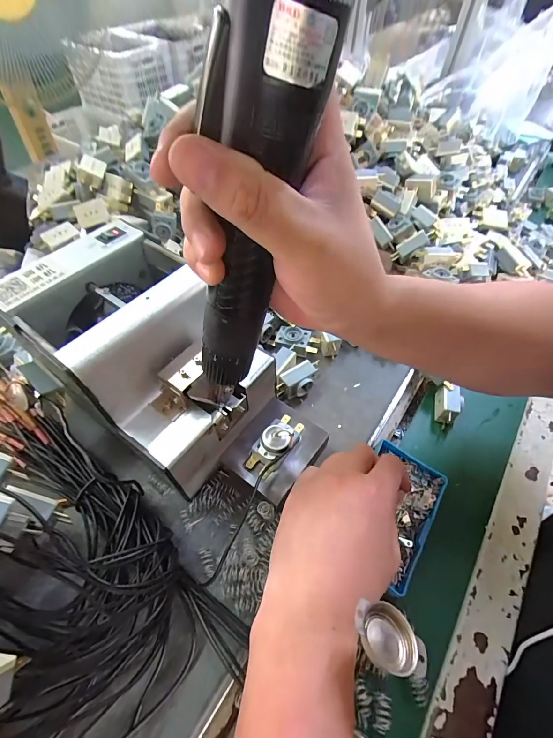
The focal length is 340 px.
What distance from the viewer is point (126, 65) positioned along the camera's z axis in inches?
58.60

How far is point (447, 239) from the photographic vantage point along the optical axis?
0.470 meters

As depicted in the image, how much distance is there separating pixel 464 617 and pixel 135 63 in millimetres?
2043

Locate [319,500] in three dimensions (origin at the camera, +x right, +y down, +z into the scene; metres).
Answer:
(0.029, 0.088, 0.229)

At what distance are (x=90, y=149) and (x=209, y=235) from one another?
1.490 feet

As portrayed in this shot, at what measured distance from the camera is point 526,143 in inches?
28.49

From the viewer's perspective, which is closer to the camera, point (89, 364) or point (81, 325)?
point (89, 364)

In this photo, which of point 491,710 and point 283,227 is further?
point 491,710

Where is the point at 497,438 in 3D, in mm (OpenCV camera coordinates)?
(240, 75, 370)

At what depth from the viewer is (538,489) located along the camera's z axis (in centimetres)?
33.8

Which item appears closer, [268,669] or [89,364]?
[268,669]

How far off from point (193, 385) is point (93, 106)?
2161mm

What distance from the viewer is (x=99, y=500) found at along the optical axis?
0.930 ft

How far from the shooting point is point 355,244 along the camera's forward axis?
149mm

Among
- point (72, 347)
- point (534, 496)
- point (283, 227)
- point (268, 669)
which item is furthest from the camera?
point (534, 496)

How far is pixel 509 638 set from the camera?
10.58 inches

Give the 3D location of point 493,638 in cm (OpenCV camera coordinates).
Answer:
(17.1, 21.2, 27.0)

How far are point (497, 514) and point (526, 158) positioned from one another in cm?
68.6

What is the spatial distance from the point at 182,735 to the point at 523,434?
39.8cm

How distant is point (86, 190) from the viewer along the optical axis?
43.5 cm

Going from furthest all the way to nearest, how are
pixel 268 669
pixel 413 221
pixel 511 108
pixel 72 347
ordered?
pixel 511 108 → pixel 413 221 → pixel 72 347 → pixel 268 669

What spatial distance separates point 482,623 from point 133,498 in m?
0.301

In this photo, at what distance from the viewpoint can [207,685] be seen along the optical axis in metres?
0.233
